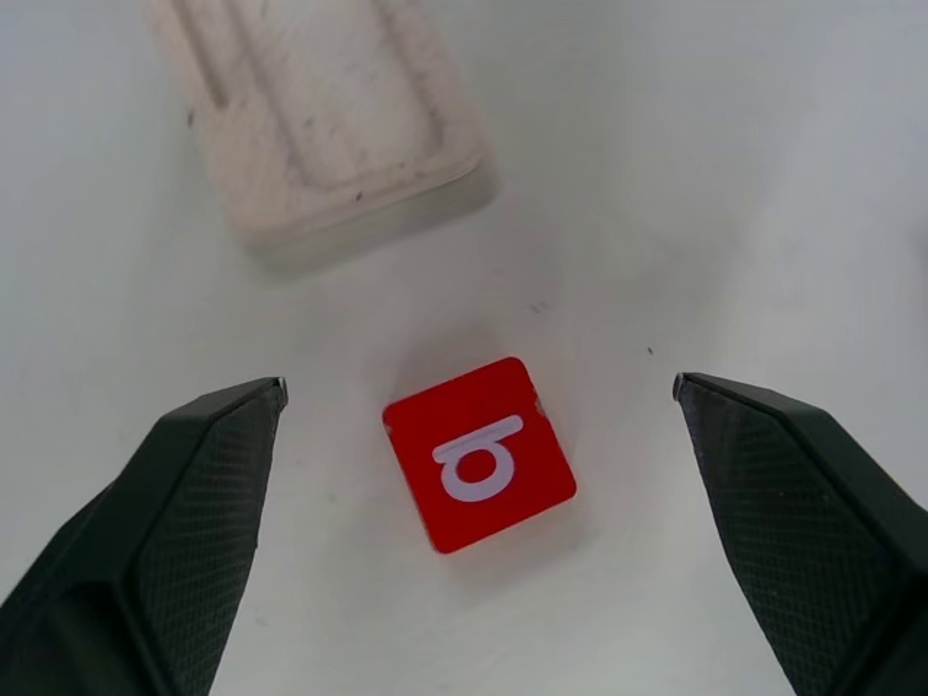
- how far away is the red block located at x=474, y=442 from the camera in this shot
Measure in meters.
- 0.113 meters
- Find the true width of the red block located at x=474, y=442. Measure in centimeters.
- 3.0 centimeters
